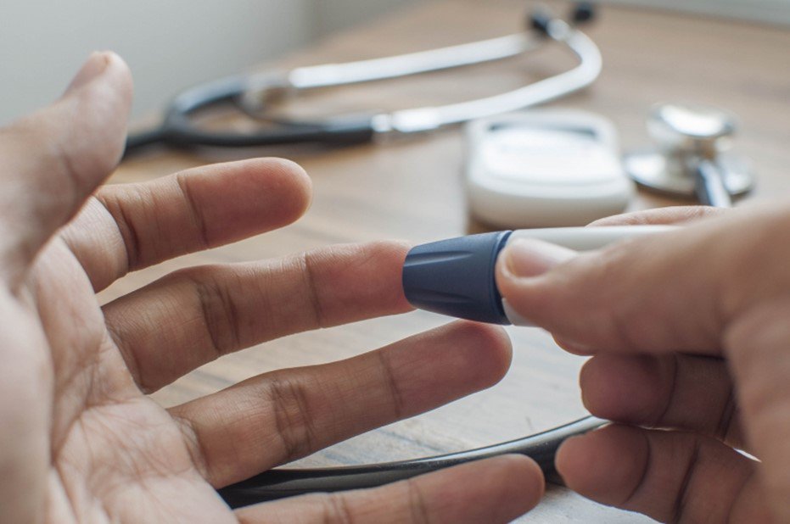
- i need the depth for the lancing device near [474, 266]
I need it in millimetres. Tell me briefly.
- That's 296 mm.
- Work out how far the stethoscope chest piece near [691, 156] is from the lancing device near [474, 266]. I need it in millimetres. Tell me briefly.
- It's about 172 mm.
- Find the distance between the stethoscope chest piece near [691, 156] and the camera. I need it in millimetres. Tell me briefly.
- Around 445 mm.
